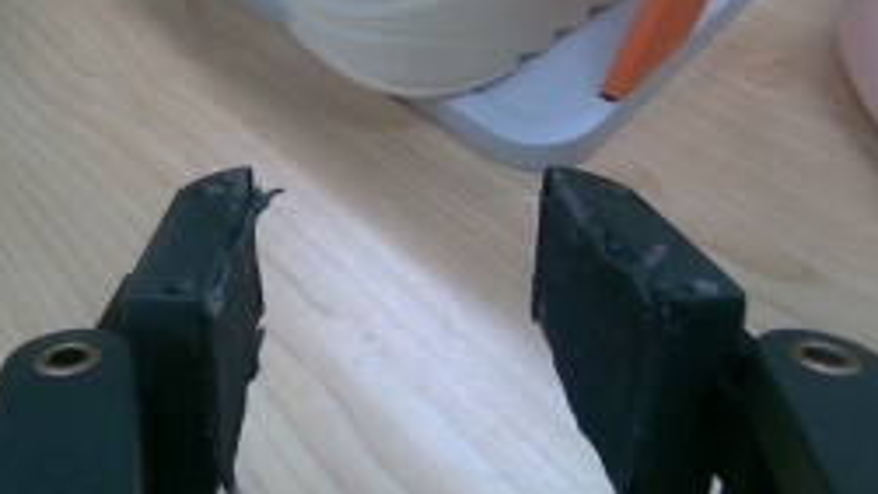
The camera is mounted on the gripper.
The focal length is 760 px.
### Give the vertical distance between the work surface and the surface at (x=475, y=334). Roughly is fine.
0 cm

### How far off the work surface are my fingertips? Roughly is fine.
10 cm

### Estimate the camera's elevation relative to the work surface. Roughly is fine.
19 cm

